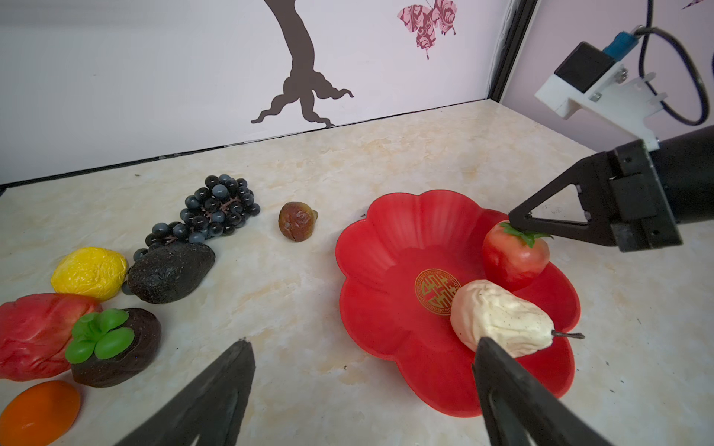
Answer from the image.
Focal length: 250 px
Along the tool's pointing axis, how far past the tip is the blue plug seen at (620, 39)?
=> I'd say 17cm.
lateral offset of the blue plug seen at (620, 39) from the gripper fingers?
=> 20cm right to line up with the blue plug seen at (620, 39).
